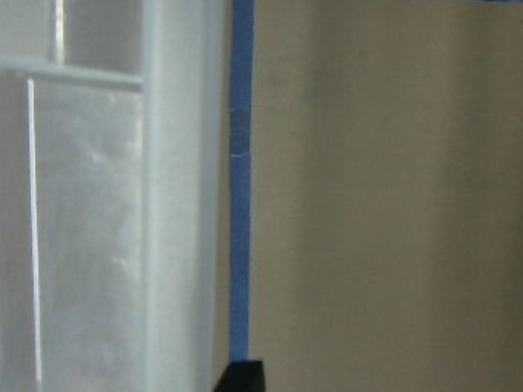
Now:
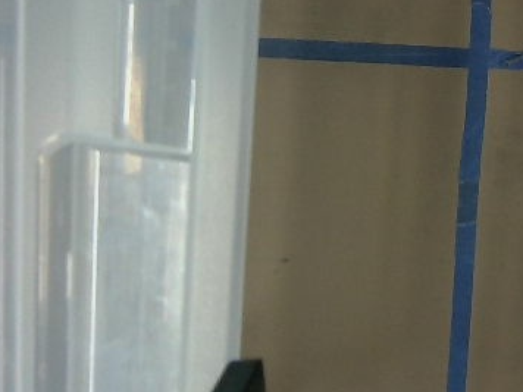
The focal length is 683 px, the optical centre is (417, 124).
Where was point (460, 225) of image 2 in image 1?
[232, 156]
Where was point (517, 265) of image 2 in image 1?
[295, 198]
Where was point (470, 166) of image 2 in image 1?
[240, 92]
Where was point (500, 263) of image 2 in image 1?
[276, 197]
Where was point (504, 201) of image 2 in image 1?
[278, 131]
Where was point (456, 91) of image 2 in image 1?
[219, 10]
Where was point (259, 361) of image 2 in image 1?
on the gripper
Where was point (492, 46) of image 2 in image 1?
out of view
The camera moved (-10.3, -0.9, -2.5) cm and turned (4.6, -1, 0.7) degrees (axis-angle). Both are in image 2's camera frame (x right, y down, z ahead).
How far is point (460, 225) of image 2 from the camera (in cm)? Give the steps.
Match in image 1: (232, 156)
Lens distortion: small
Corrected for the turn = (232, 156) rotated by (-4.6, 1, -0.7) degrees = (244, 213)
Shift in x = 244 - 460 = -216 px
Pixels from centre = 244 - 417 = -173 px
Depth = (focal length * move right - pixels from centre * move ahead) / shift = (683 * (-10.3) - (-173) * (-2.5)) / (-216) = (-7034.9 - 432.5) / (-216) = -7467.4 / (-216) = 34.6 cm
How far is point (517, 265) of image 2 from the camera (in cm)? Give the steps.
Match in image 1: (295, 198)
Lens distortion: small
Corrected for the turn = (295, 198) rotated by (-4.6, 1, -0.7) degrees = (307, 255)
Shift in x = 307 - 517 = -210 px
Pixels from centre = 307 - 417 = -110 px
Depth = (focal length * move right - pixels from centre * move ahead) / shift = (683 * (-10.3) - (-110) * (-2.5)) / (-210) = (-7034.9 - 275) / (-210) = -7309.9 / (-210) = 34.8 cm
